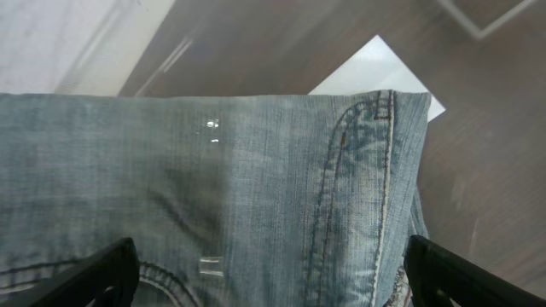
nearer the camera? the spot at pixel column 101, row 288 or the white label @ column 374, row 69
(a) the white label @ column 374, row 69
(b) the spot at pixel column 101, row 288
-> b
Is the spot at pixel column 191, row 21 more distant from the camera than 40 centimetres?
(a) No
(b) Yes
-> a
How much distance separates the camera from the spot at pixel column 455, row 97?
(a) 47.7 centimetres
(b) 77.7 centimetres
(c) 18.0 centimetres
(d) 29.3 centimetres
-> c
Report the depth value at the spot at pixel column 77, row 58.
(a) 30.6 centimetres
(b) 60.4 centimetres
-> a
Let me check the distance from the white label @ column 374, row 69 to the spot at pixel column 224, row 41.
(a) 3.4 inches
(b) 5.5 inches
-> b
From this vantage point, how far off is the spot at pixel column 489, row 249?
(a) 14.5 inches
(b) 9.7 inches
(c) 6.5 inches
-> c
